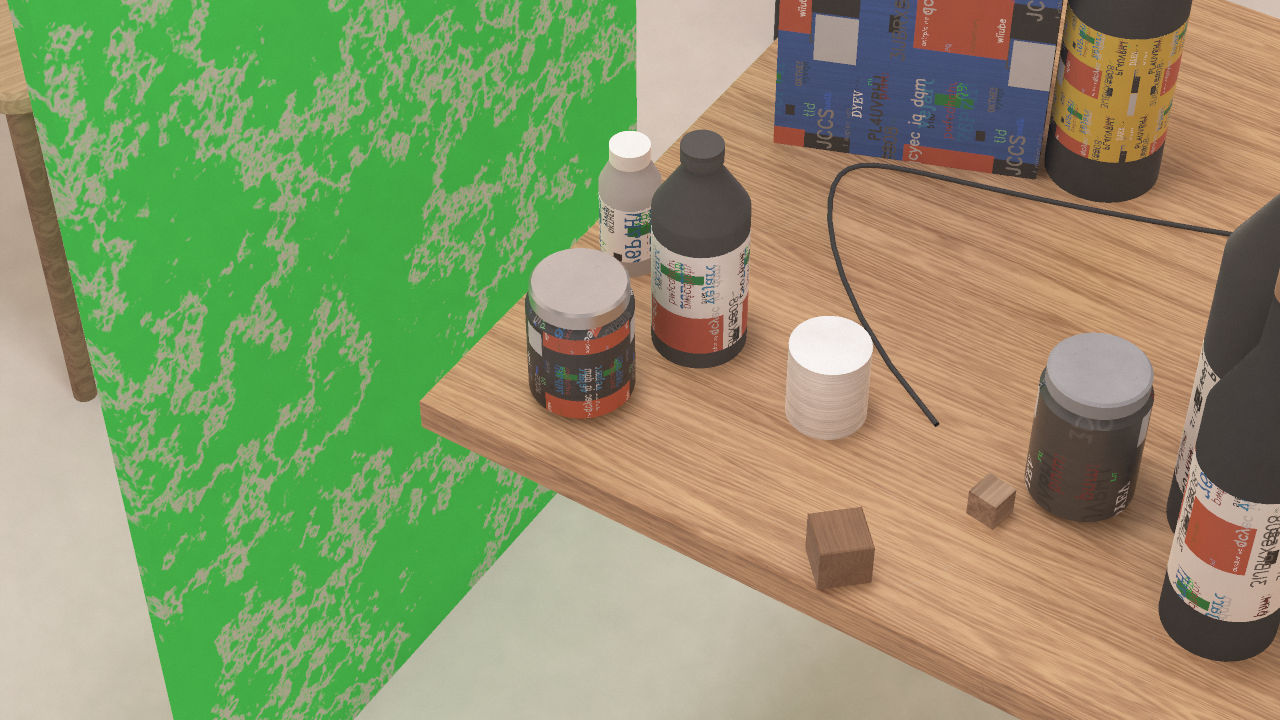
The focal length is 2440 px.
In camera coordinates, the block at pixel (991, 501) has a depth of one hundred sixty-one centimetres.
The z-distance from the camera to the cylinder at pixel (828, 377) is one hundred sixty-three centimetres.
The spot at (527, 35) sits deeper in the scene than the spot at (846, 531), by seventy-one centimetres.
